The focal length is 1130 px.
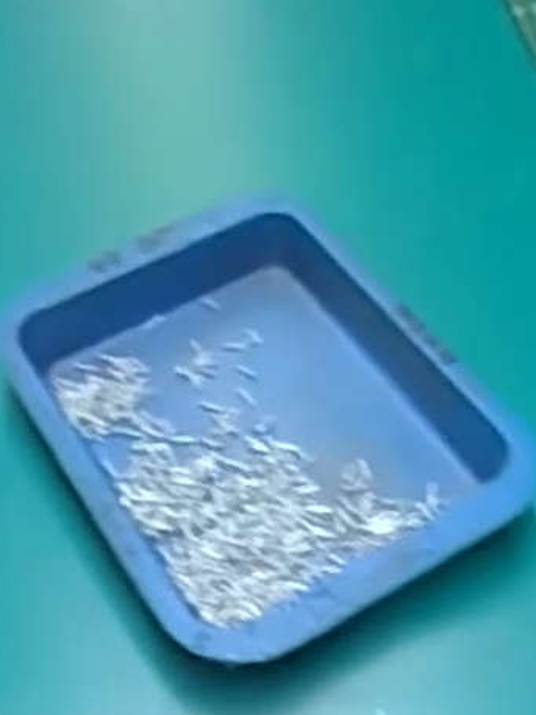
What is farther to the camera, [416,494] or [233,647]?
[416,494]

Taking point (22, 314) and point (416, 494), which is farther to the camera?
point (22, 314)

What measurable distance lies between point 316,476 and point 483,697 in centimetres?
8.4

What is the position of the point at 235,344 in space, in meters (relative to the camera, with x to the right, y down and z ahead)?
(-0.011, -0.004, 0.382)

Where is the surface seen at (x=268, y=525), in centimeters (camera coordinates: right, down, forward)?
(0.0, 5.1, 33.5)

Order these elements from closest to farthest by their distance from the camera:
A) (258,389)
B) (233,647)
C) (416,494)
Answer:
(233,647), (416,494), (258,389)

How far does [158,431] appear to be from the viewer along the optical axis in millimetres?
362

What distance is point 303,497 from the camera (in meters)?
0.341

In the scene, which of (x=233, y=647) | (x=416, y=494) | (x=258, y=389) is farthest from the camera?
(x=258, y=389)

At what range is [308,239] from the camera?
1.278ft

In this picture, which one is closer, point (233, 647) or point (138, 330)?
point (233, 647)

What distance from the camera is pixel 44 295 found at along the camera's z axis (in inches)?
14.66

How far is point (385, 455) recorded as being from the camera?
0.341m

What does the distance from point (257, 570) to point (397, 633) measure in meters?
0.044

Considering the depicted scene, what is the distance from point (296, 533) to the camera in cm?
33.4

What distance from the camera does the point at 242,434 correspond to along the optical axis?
35.9 cm

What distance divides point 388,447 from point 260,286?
85 millimetres

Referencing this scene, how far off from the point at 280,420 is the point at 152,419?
4.1 centimetres

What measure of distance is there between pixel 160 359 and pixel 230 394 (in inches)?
1.12

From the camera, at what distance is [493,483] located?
319mm

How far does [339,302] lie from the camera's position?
378 millimetres

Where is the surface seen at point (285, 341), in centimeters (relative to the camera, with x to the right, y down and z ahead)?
(0.6, -0.5, 37.9)
